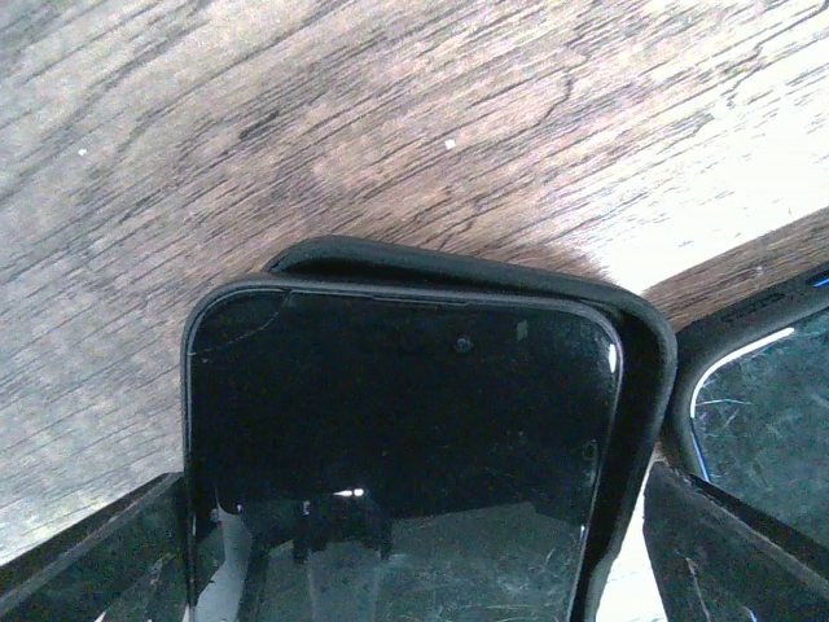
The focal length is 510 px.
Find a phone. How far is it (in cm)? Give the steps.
Location: (395, 446)
Endpoints: (185, 449), (605, 449)
Size in pixels = 605 − 185 = 420 px
Physical size ≈ 7.2 cm
Distance = focal length × physical size / size in pixels = 510 × 7.2 / 420 = 8.7 cm
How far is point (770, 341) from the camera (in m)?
0.095
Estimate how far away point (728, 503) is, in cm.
7.4
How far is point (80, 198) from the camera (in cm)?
8.8
